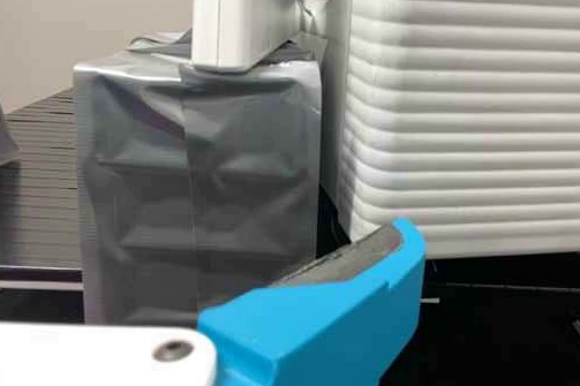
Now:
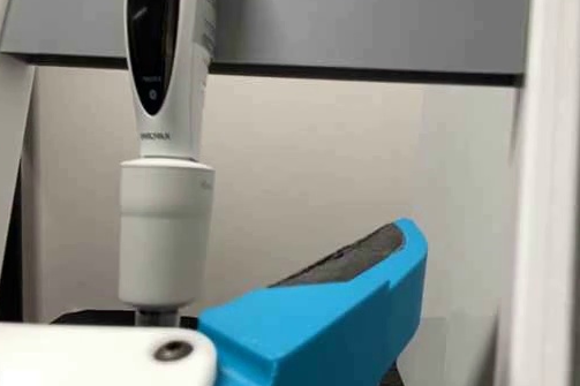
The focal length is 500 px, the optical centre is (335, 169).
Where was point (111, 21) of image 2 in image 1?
out of view
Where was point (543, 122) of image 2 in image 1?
out of view
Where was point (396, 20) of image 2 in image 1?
out of view
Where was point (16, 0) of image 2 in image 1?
out of view
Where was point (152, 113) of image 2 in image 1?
out of view
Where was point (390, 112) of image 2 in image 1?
out of view
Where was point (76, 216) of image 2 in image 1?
out of view
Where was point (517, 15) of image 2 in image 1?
out of view
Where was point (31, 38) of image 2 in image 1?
out of view
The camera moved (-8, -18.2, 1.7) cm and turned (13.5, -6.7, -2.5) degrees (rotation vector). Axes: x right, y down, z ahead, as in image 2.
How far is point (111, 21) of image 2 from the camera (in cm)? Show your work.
Same point in image 1: out of view, so can't triangulate
Estimated depth ≈ 24.1 cm
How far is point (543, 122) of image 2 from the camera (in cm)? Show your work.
Same point in image 1: out of view, so can't triangulate
Estimated depth ≈ 19.1 cm
